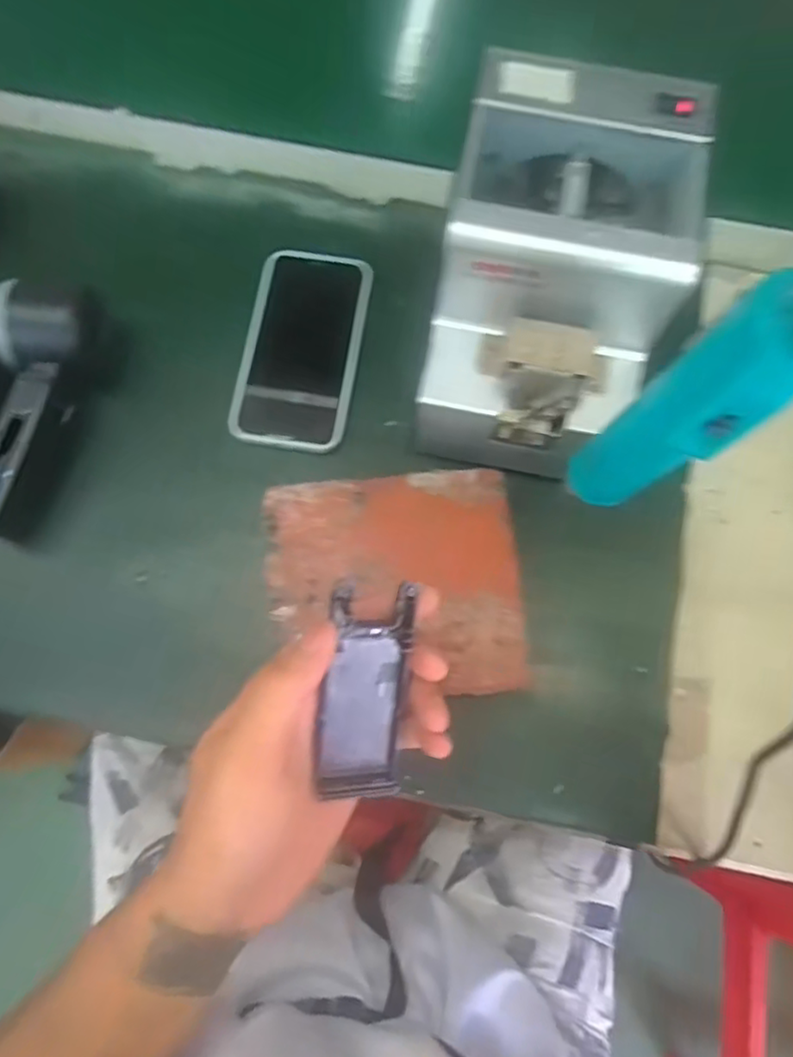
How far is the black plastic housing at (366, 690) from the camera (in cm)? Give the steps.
Edges: (351, 586), (327, 799)
True span parallel to the image plane ≈ 9.7 cm
Span in pixels = sqrt((351 - 327)^2 + (799 - 586)^2) = 214 px
Focal length ≈ 640 px
Depth = focal length * true span / span in pixels = 640 * 9.7 / 214 = 29.0 cm
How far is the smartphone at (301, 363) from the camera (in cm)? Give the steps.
Edges: (321, 253), (282, 447)
True span parallel to the image plane ≈ 13.6 cm
Span in pixels = sqrt((321 - 282)^2 + (447 - 253)^2) = 198 px
Depth = focal length * true span / span in pixels = 640 * 13.6 / 198 = 44.0 cm
